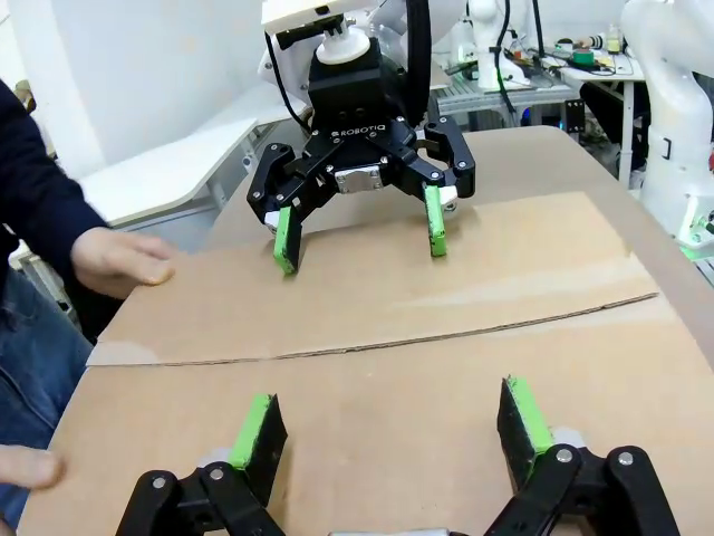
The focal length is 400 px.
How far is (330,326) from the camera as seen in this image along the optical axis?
20.5 centimetres

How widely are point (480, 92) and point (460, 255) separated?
1461mm

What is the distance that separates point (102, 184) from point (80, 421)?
1.166 metres

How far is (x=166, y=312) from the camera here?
0.813 feet

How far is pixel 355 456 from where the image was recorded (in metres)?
0.136

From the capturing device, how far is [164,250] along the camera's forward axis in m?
0.309

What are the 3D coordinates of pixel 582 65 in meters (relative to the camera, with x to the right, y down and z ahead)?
(0.944, -0.871, 1.348)

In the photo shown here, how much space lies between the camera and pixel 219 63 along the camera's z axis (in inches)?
80.05

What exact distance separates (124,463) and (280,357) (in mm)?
93

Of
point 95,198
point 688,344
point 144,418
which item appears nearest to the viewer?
point 688,344

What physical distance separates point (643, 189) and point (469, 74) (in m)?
1.328

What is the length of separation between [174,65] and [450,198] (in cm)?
196.6

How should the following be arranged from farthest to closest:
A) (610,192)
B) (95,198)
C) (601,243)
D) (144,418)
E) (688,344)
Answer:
(95,198) > (610,192) > (601,243) > (144,418) > (688,344)

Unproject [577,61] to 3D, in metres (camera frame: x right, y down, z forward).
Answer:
(0.914, -0.877, 1.341)

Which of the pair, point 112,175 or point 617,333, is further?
point 112,175

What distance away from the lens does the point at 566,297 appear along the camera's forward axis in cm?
17.6

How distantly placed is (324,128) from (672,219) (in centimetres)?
58.0

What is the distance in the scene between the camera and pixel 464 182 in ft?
0.776

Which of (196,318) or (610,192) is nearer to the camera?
(196,318)

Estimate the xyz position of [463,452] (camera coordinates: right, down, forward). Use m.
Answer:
(0.037, 0.062, 0.128)

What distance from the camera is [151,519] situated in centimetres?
7.6

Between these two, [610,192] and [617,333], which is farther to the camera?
[610,192]

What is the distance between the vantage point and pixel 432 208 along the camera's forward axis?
22.4 centimetres
